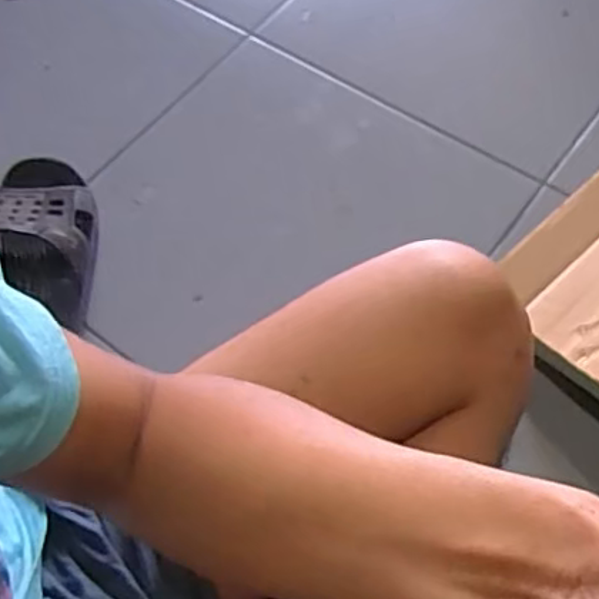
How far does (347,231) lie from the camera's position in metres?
0.832

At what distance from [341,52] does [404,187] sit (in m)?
0.255

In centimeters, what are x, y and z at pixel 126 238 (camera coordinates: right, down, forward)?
(-18.4, -6.5, 84.5)

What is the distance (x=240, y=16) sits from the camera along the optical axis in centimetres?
100.7

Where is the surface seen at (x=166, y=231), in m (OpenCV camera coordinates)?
(-0.142, -0.073, 0.848)

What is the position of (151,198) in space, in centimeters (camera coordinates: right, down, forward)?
(-16.0, -10.9, 85.7)

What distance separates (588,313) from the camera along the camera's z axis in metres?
0.732

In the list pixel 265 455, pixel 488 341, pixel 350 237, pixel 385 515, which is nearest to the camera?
pixel 385 515

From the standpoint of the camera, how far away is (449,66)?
0.998m

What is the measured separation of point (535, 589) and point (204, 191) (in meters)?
0.656

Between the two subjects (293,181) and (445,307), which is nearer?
(445,307)

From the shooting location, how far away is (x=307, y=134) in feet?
2.836

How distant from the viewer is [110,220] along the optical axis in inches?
33.45

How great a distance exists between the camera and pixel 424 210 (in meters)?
0.823

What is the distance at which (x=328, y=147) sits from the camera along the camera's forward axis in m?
0.860

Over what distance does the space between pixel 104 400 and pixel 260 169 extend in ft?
1.671

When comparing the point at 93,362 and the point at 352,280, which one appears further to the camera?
the point at 352,280

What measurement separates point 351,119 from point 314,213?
0.119 meters

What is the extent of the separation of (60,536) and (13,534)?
29mm

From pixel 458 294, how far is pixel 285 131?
1.323 ft

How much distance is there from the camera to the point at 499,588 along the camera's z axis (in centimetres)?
26.9

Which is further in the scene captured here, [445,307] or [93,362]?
[445,307]

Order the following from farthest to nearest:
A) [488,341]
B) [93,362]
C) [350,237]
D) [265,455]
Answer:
[350,237]
[488,341]
[93,362]
[265,455]
